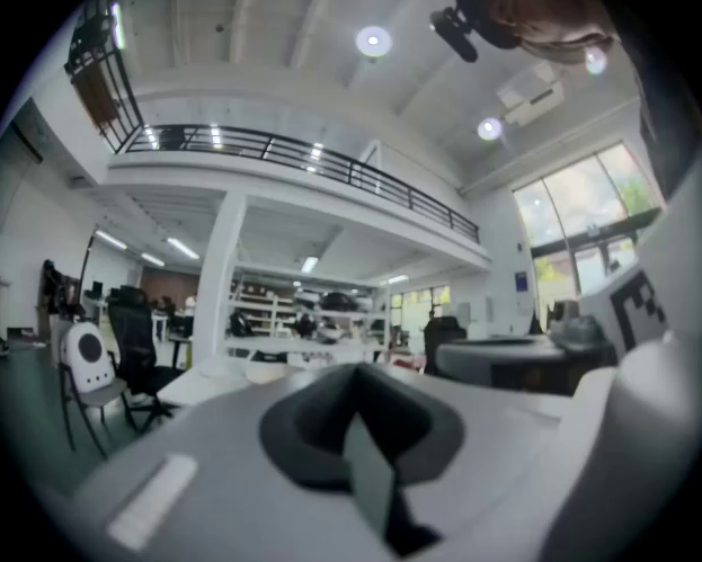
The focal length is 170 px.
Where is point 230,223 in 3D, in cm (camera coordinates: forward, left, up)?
(149.8, 124.9, 59.3)

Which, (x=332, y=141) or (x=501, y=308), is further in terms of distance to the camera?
(x=332, y=141)

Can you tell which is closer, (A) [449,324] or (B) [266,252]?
(A) [449,324]

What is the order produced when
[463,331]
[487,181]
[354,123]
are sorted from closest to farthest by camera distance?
[463,331] < [354,123] < [487,181]

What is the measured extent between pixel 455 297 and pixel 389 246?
9.085ft

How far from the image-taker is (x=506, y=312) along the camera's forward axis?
3.044 meters

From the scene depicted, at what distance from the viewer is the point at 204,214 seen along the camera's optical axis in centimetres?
225.0

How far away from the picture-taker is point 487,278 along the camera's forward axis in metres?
3.624

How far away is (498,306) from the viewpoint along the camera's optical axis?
3.249 metres

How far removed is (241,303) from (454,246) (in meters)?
3.557

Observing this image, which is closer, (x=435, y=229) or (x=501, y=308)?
(x=435, y=229)

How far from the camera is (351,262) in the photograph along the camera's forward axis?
4543mm

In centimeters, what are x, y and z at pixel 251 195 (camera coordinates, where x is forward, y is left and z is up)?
(162.2, 110.8, 95.4)

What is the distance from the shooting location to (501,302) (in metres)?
3.197

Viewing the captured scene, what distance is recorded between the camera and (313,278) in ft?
6.575

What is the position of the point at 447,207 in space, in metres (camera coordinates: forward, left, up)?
(3.420, -2.238, 1.702)

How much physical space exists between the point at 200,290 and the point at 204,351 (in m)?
0.581

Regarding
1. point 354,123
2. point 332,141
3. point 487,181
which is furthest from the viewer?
point 332,141

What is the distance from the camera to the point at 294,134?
151.52 inches

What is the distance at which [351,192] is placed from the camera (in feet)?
6.666

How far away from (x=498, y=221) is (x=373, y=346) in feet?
14.738

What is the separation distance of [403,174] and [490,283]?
3389 millimetres

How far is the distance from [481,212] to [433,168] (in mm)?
1872
